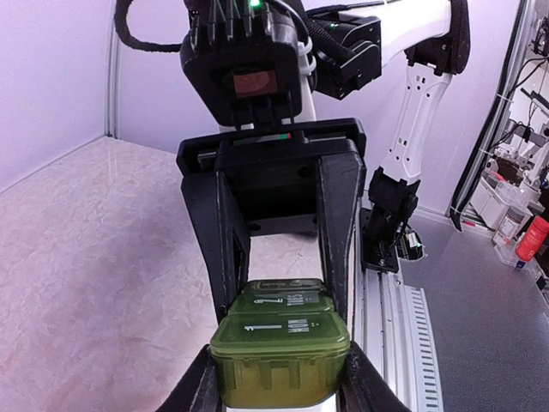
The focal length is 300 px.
**Tell me the distance from the camera to pixel [380, 142].
a: 0.394 m b: 1.264 m c: 0.706 m d: 2.263 m**
c

**Which is nearer to the camera, would you say: pixel [124, 257] or pixel [434, 184]?
a: pixel [124, 257] b: pixel [434, 184]**
a

**From where the camera sits, does pixel [325, 201] lie nearer than pixel [239, 57]?
a: No b: Yes**
a

**How far is pixel [176, 394] from me, looking through this camera?
a: 0.032 m b: 0.063 m**
b

